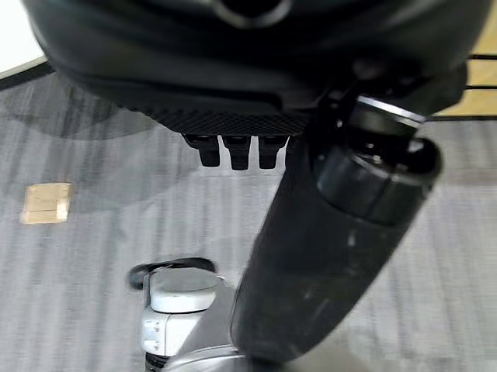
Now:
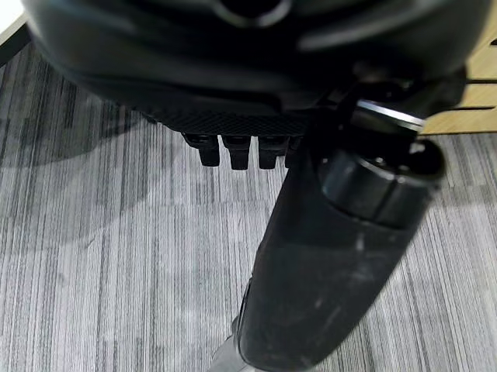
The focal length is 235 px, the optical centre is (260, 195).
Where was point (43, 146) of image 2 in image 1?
[111, 124]
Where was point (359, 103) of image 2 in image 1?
on the gripper
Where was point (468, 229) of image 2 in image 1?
out of view
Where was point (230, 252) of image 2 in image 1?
hidden
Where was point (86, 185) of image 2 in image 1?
[147, 157]
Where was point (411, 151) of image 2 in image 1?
on the gripper
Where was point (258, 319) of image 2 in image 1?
on the gripper
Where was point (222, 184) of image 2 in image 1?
hidden
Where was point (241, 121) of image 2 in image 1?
on the gripper
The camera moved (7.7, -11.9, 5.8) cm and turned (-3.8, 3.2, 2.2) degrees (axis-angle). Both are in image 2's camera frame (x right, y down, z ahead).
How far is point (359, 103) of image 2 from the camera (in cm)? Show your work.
Match in image 1: it moves with the camera, so can't triangulate
Estimated depth ≈ 4.9 cm
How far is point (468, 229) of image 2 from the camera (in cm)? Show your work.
Match in image 1: out of view, so can't triangulate
Estimated depth ≈ 65.7 cm
